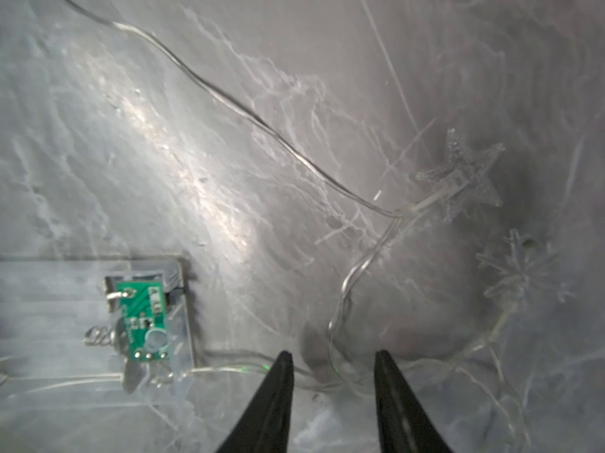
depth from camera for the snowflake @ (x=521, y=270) 97 millimeters
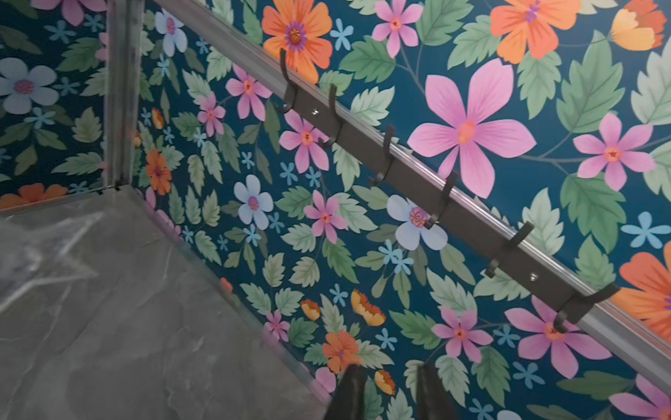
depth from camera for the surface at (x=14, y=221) 636 millimeters
